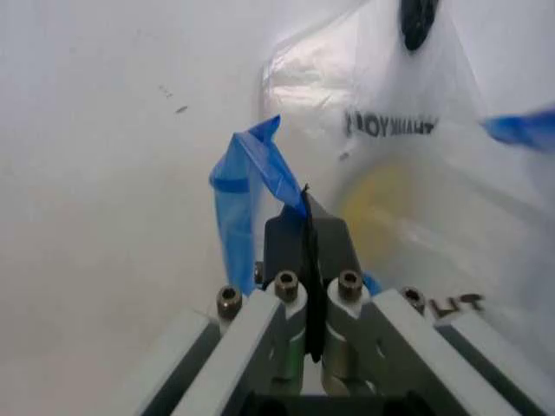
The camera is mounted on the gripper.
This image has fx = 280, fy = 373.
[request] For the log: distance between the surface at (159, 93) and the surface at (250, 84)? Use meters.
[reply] 0.093 m
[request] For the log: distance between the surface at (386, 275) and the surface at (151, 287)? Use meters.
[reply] 0.314 m
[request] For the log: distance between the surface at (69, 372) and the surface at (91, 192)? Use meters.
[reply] 0.200 m
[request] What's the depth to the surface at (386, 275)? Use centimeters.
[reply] 39.3 cm
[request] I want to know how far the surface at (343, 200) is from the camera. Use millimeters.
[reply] 319 mm
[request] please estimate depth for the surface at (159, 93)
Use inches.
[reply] 11.0 in
